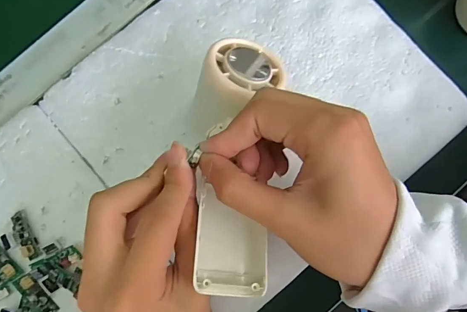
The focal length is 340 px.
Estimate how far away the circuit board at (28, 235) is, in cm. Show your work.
Edges: (14, 213), (35, 259)
Physical span: about 3.9 cm
Span in pixels = sqrt((35 - 14)^2 + (259 - 213)^2) = 51 px
Depth = focal length * physical span / span in pixels = 340 * 3.9 / 51 = 26.0 cm
